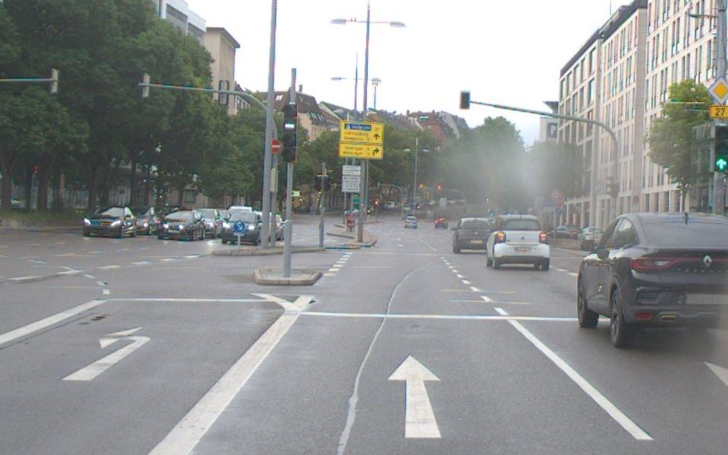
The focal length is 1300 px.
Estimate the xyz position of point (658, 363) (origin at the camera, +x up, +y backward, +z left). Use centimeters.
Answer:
(-138, -1361, -312)

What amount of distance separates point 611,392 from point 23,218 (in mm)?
61139

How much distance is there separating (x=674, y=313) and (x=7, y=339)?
757 centimetres

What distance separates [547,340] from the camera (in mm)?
15949

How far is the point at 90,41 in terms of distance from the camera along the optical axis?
75891mm

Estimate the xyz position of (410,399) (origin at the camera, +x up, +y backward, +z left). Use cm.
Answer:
(-139, -1101, -40)

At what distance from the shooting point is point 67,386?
1148 cm

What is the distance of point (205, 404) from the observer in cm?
1054

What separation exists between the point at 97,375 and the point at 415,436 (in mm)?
4045

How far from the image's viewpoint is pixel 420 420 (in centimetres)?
985

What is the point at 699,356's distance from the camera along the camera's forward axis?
14.4 m

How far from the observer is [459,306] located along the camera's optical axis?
70.7ft

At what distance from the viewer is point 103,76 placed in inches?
2824

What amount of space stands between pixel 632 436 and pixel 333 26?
68421 millimetres

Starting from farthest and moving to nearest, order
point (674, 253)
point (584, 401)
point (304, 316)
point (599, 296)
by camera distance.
point (304, 316) → point (599, 296) → point (674, 253) → point (584, 401)

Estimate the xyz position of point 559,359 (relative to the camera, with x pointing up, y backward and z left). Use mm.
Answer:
(-1361, -13948, -2120)

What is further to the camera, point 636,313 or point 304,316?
point 304,316

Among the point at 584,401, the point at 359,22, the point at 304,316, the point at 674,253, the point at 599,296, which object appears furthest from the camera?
the point at 359,22

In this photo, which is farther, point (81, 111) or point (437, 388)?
point (81, 111)

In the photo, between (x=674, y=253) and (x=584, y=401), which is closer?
(x=584, y=401)

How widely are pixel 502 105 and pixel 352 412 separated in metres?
45.1

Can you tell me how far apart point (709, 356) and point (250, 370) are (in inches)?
206

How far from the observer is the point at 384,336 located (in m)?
16.2
